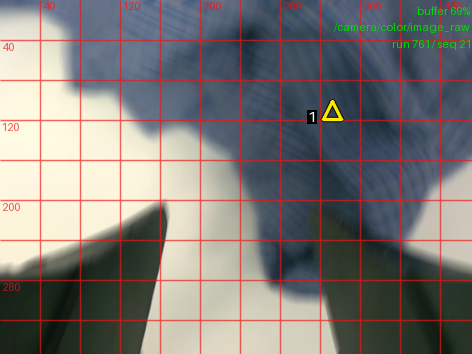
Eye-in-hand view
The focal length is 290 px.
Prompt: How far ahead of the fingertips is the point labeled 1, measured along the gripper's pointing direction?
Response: roughly 7.3 cm

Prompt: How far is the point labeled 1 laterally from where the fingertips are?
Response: right: 6.3 cm

